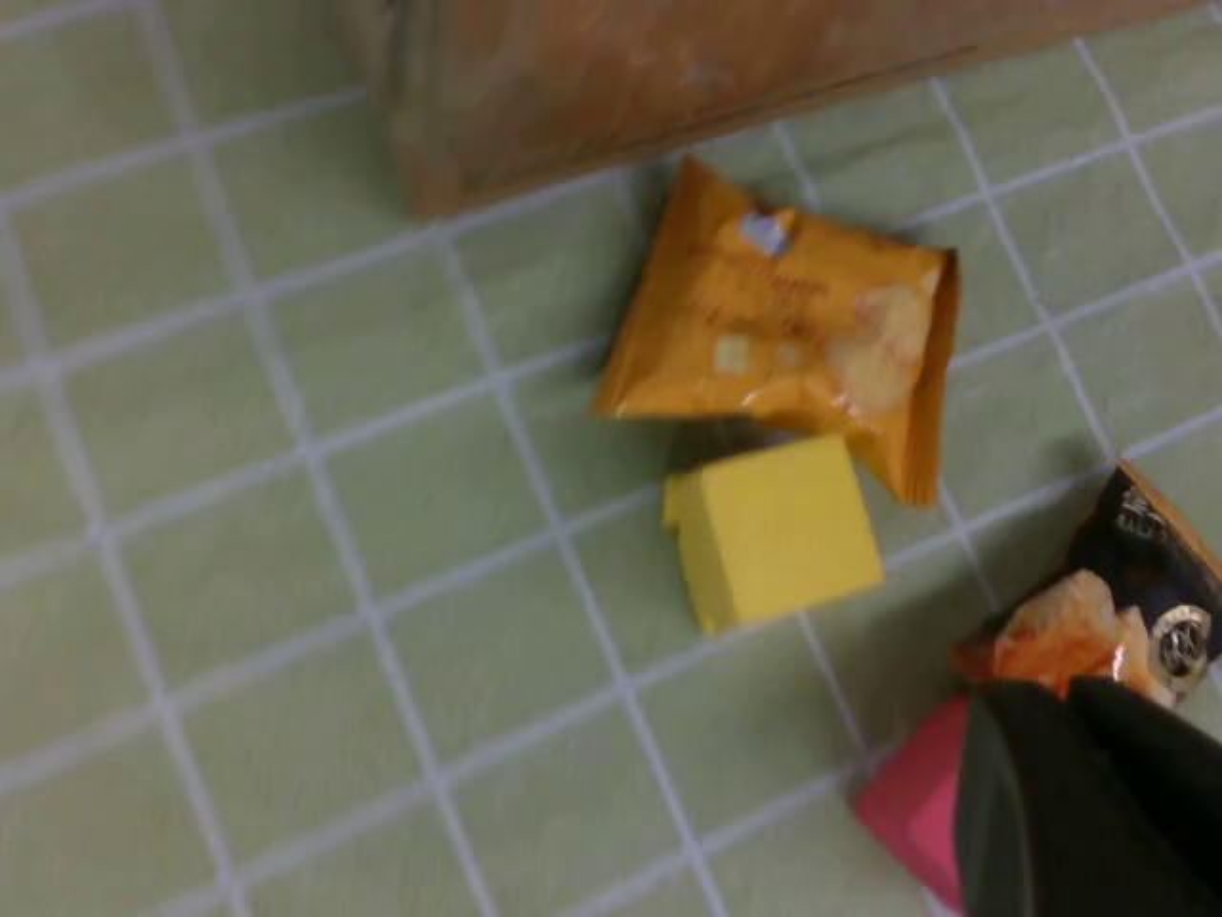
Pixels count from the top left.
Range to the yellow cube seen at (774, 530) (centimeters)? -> 25
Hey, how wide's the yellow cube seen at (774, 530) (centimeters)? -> 4
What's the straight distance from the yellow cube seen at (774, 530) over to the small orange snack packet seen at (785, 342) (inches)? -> 2
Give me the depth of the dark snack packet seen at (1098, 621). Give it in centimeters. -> 27
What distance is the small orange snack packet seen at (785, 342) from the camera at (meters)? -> 0.27
